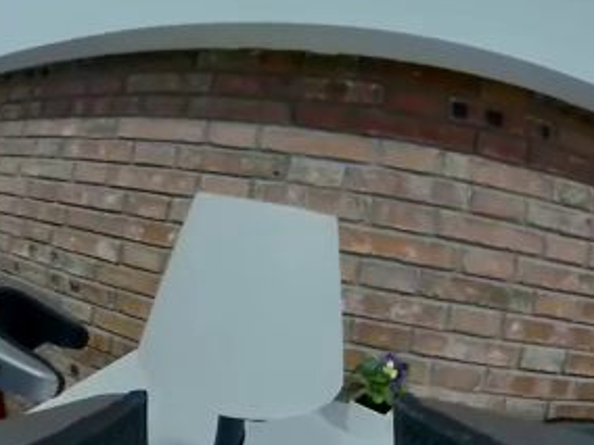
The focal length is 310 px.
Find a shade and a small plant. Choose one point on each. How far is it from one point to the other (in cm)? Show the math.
Shade: pixel (241, 337), depth ≈ 24.7 cm
Small plant: pixel (381, 379), depth ≈ 46.6 cm
Difference in the image plane ≈ 24.7 cm
Depth difference = 46.6 - 24.7 = 21.9 cm
Straight-line distance = sqrt(difference in the image plane^2 + depth difference^2) = sqrt(24.7^2 + 21.9^2) = 33.0 cm
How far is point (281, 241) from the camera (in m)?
0.26
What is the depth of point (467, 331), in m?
0.55
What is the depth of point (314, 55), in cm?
59.0
